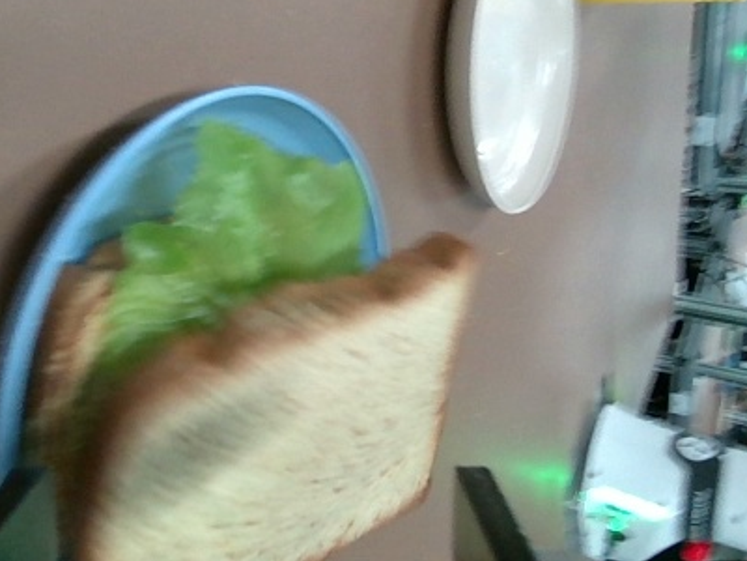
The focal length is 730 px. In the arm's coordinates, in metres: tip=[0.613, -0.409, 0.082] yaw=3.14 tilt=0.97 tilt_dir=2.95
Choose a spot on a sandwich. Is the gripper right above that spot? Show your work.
Sandwich: pixel (226, 438)
Going straight down, the gripper lands at: (143, 438)
Offset right in the image ~ 0.023 m
Offset up in the image ~ -0.009 m
Image right, in the arm's axes = (cos(yaw), sin(yaw)) = (cos(3.14), sin(3.14)) = (-1.000, 0.002)
Image up, in the arm's axes = (-sin(yaw), cos(yaw)) = (-0.002, -1.000)
Move = offset right * image right + offset up * image up = 0.023 * (-1.000, 0.002) + (-0.009) * (-0.002, -1.000) = (-0.023, 0.009) m
Target = tip + move = (0.613, -0.409) + (-0.023, 0.009) = (0.590, -0.400) m
Length of the move = sqrt((-0.023)**2 + 0.009**2) = 0.025 m
Lined up (within 0.02 m)? 0.025 >= 0.02, so no
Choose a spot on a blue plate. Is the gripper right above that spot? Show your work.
Blue plate: pixel (135, 184)
Going straight down, the gripper lands at: (143, 438)
Offset right in the image ~ 0.038 m
Offset up in the image ~ 0.056 m
Image right, in the arm's axes = (cos(yaw), sin(yaw)) = (cos(3.14), sin(3.14)) = (-1.000, 0.002)
Image up, in the arm's axes = (-sin(yaw), cos(yaw)) = (-0.002, -1.000)
Move = offset right * image right + offset up * image up = 0.038 * (-1.000, 0.002) + 0.056 * (-0.002, -1.000) = (-0.038, -0.056) m
Target = tip + move = (0.613, -0.409) + (-0.038, -0.056) = (0.575, -0.465) m
Length of the move = sqrt((-0.038)**2 + (-0.056)**2) = 0.068 m
Lined up (within 0.02 m)? 0.068 >= 0.02, so no
